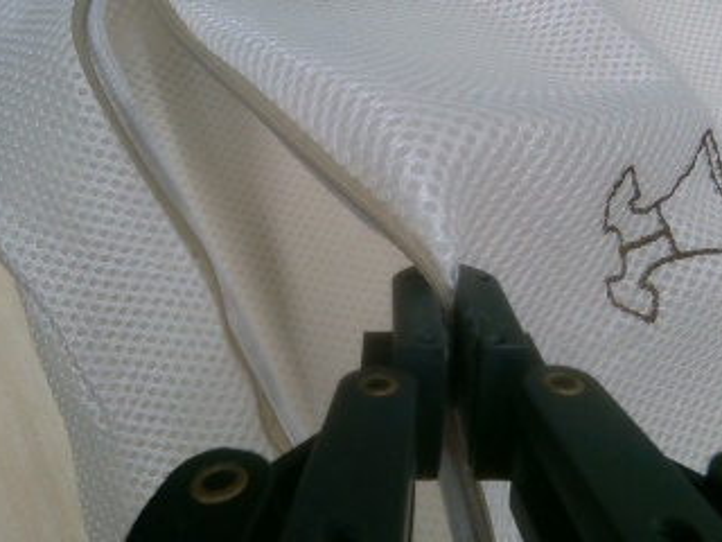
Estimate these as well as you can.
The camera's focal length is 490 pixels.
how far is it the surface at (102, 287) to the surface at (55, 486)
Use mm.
104 mm

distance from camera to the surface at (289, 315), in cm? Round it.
16 cm

